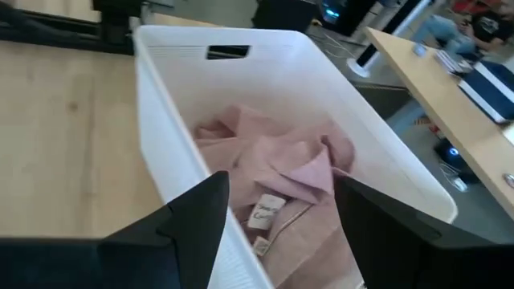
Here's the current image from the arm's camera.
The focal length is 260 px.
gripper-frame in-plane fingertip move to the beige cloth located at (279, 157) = 20 mm right; 83 mm down
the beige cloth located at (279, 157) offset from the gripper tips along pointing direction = 222 mm
